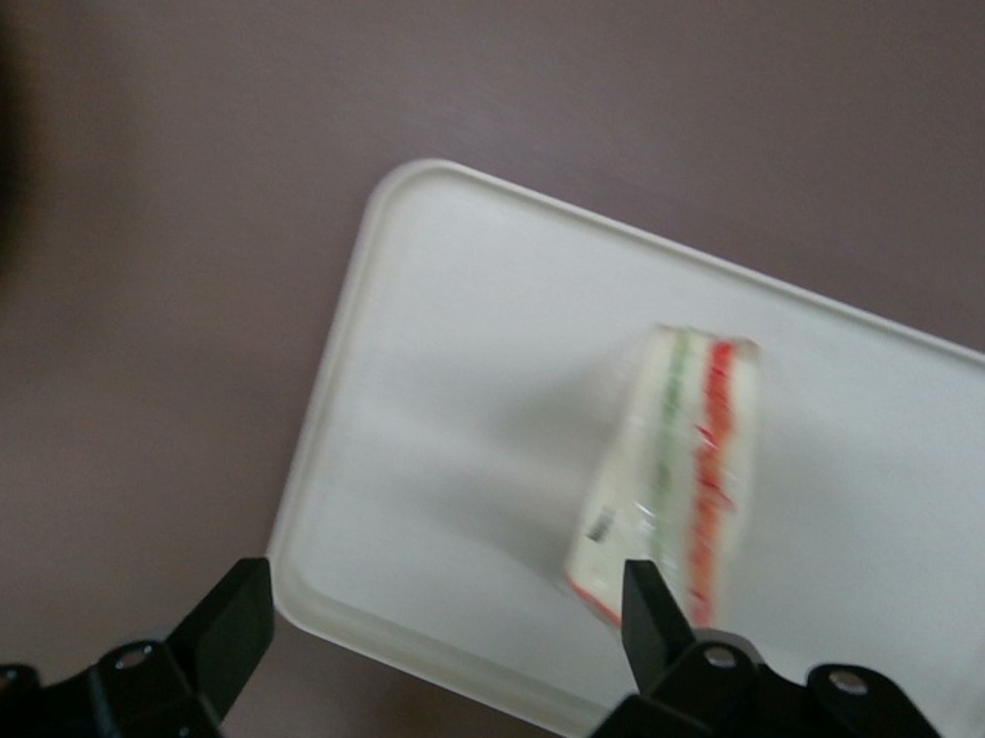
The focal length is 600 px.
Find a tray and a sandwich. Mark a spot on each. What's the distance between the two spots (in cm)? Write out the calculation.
Tray: at (464, 339), depth ≈ 30.4 cm
Sandwich: at (677, 463), depth ≈ 30.0 cm
Gap across the image ≈ 12.5 cm
Depth gap = 30.4 − 30.0 = 0.4 cm
Total distance = √(gap across the image² + depth gap²) = √(12.5² + 0.4²) = 12.5 cm
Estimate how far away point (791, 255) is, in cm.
27.8
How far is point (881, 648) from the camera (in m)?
0.304
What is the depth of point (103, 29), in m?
0.302
